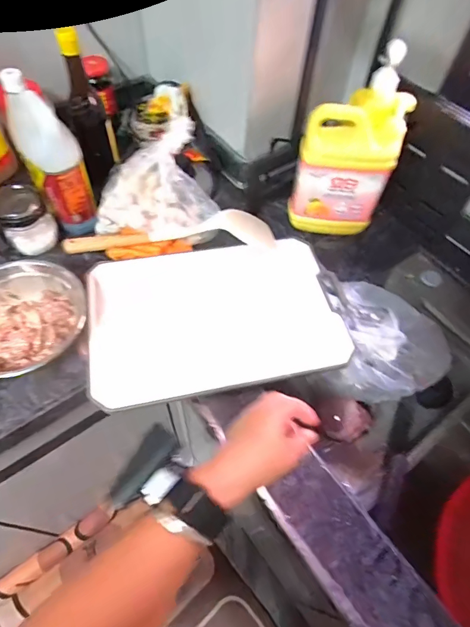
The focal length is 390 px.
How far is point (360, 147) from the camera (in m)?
0.549
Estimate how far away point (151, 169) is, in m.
0.580
